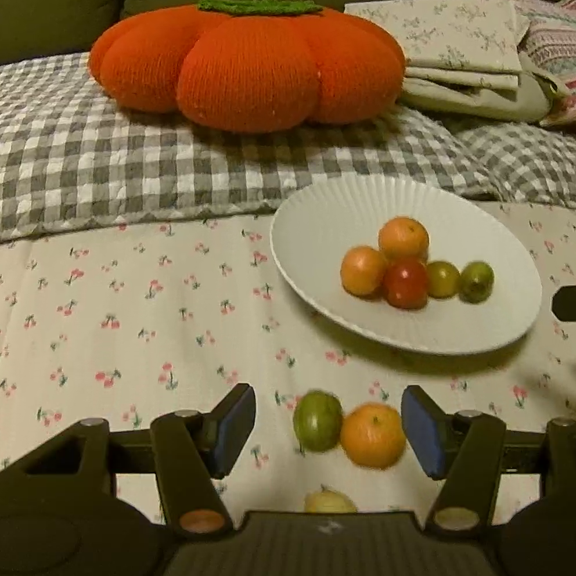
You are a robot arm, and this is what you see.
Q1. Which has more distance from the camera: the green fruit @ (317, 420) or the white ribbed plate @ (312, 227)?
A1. The white ribbed plate is deeper.

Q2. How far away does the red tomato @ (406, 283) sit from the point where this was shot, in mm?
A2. 304 millimetres or so.

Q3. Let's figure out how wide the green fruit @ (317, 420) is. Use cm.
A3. Around 3 centimetres, I'd say.

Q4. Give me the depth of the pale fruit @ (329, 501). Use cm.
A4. Around 19 centimetres.

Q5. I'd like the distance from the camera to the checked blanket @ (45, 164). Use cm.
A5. The checked blanket @ (45, 164) sits about 32 centimetres away.

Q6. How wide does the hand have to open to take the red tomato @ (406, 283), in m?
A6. Roughly 0.03 metres.

